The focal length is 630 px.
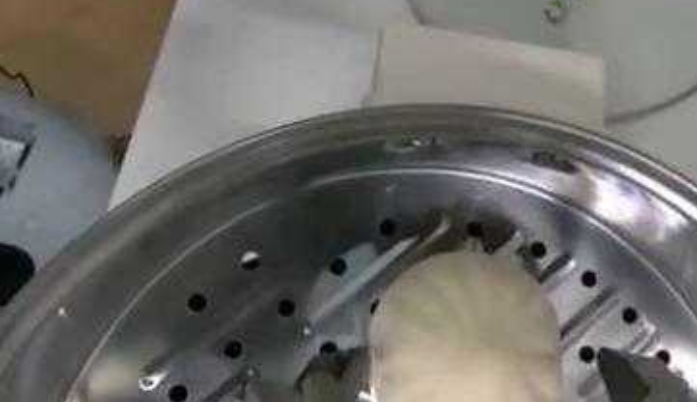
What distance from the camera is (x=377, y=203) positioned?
255 mm

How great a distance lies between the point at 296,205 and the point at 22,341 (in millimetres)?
102

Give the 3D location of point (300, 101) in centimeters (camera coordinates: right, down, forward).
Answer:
(-2.9, -6.4, 42.1)

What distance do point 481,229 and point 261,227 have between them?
8.7 centimetres

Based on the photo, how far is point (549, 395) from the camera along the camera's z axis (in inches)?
8.99

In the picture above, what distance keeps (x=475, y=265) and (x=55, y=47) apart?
118.8 cm

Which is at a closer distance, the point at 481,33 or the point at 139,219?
the point at 139,219

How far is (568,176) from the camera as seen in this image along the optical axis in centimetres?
21.4

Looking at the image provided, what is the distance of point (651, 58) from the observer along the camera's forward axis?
1.375ft

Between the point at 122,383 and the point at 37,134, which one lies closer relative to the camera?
the point at 122,383

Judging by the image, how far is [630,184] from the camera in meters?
0.199

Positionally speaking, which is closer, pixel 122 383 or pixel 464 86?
pixel 464 86

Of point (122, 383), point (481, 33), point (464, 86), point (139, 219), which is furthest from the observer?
point (481, 33)

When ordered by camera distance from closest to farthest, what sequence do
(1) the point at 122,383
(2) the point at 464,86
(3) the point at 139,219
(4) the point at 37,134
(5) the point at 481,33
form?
(3) the point at 139,219
(2) the point at 464,86
(1) the point at 122,383
(5) the point at 481,33
(4) the point at 37,134

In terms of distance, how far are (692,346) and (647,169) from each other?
9.0cm

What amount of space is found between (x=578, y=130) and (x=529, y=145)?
1.6cm

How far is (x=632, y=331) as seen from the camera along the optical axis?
0.806ft

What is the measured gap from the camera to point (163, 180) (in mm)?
186

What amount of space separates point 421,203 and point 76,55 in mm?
1131

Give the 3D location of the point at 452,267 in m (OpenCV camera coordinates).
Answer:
(0.038, 0.024, 0.226)

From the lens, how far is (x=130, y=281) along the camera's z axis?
22.9 centimetres

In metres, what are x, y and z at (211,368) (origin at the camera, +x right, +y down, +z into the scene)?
(-0.050, 0.063, 0.249)

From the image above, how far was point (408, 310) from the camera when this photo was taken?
22.1 centimetres
